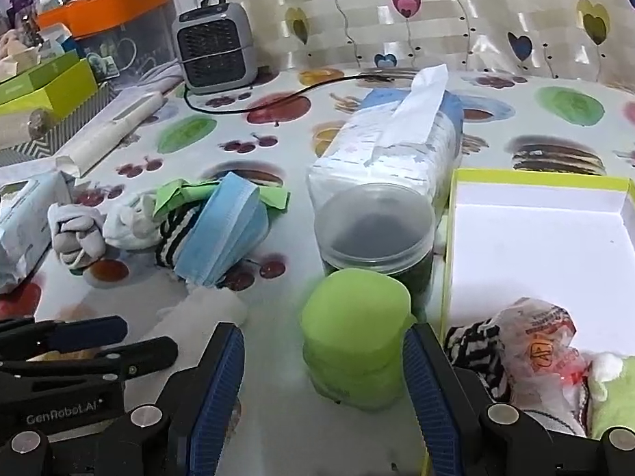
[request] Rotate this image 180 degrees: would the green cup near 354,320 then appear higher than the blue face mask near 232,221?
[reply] yes
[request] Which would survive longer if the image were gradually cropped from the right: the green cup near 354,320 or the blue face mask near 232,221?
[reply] the blue face mask
